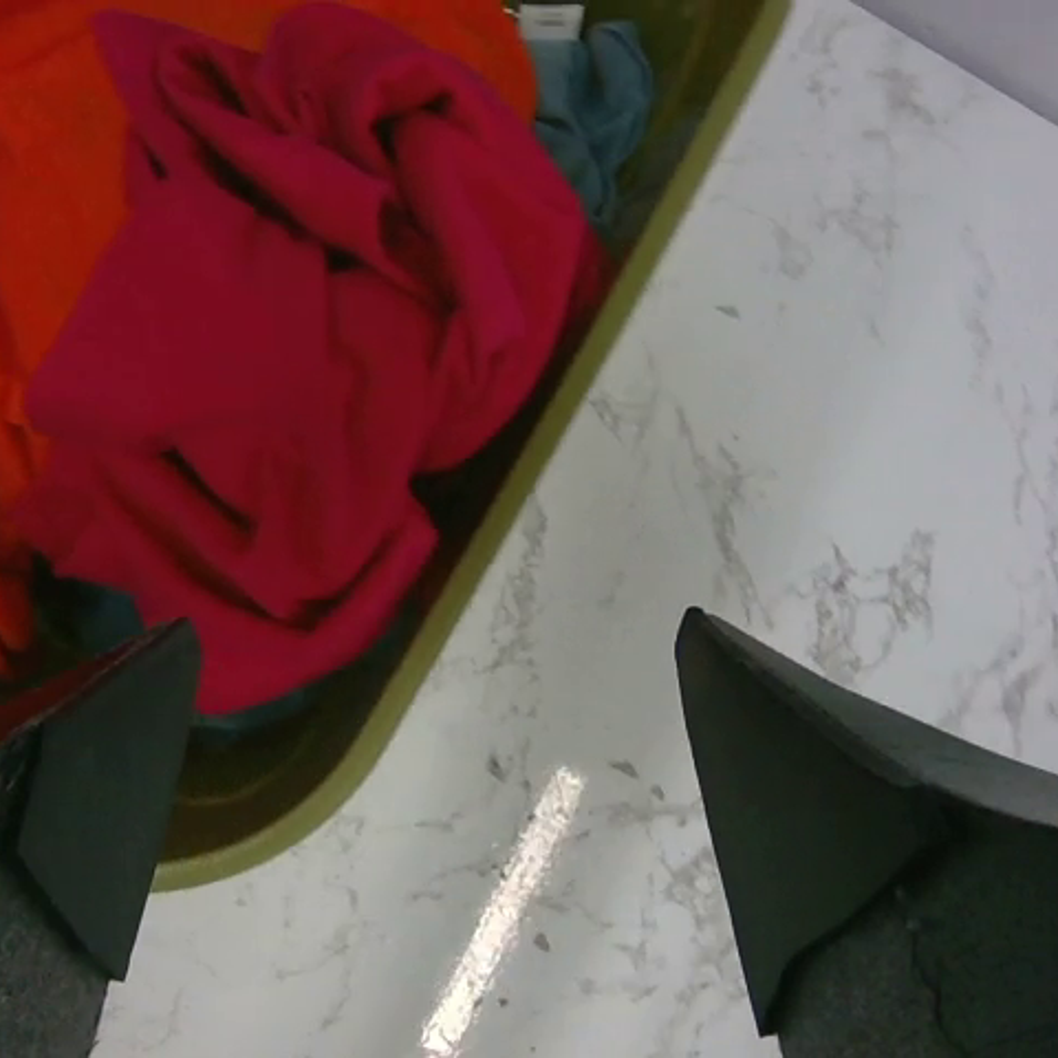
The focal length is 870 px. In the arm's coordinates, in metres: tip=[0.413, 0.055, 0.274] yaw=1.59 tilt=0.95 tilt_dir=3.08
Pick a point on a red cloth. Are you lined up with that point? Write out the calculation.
Red cloth: at (344, 276)
Where the gripper would land if it went straight down: (400, 622)
Offset right in the picture: about -0.015 m
Offset up in the picture: about 0.085 m
Picture right, in the arm's axes = (cos(yaw), sin(yaw)) = (cos(1.59), sin(1.59)) = (-0.019, 1.000)
Picture up, in the arm's axes = (-sin(yaw), cos(yaw)) = (-1.000, -0.019)
Move = offset right * picture right + offset up * picture up = -0.015 * (-0.019, 1.000) + 0.085 * (-1.000, -0.019) = (-0.085, -0.017) m
New position = tip + move = (0.413, 0.055) + (-0.085, -0.017) = (0.328, 0.038) m
Distance to move = sqrt((-0.085)^2 + (-0.017)^2) = 0.087 m
Lined up (within 0.02 m)? 0.087 >= 0.02, so no
